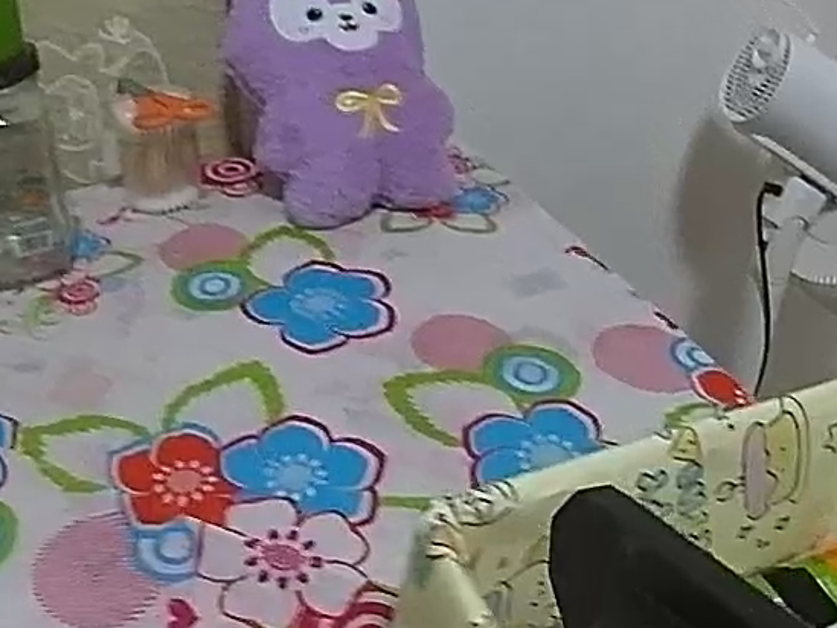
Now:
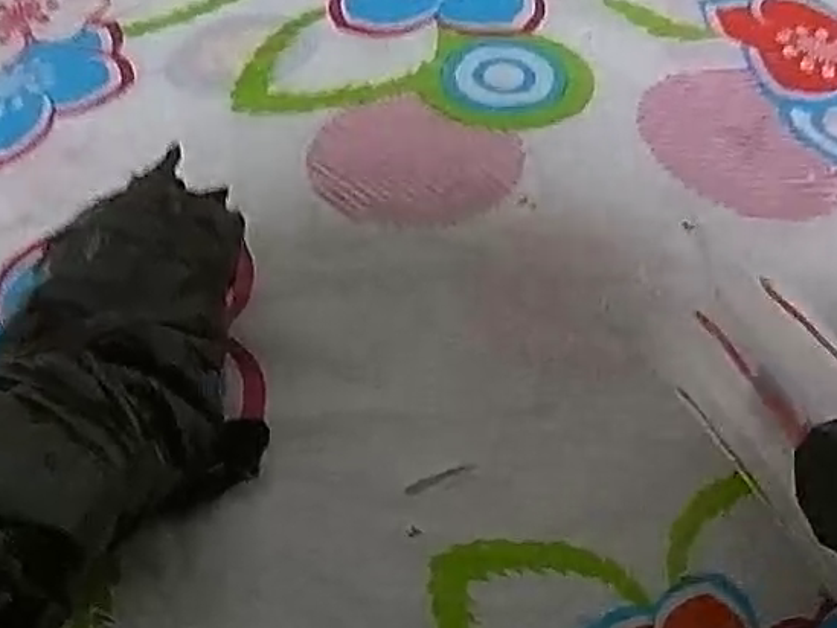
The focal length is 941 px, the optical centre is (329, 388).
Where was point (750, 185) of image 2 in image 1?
[89, 606]
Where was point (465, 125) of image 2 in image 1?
out of view
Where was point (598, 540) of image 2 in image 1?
out of view
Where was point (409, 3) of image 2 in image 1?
out of view
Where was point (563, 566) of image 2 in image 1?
out of view
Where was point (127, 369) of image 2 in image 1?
out of view
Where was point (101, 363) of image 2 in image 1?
out of view
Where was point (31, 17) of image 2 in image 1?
out of view
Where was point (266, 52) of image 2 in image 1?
out of view
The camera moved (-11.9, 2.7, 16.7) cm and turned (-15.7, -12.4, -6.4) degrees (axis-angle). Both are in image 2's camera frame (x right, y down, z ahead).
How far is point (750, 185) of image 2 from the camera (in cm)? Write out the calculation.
Same point in image 1: (89, 606)
Lens distortion: too large to triangulate
Depth by eye ≈ 20.7 cm
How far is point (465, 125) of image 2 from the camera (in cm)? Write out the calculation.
Same point in image 1: out of view, so can't triangulate
Depth by eye ≈ 23.0 cm
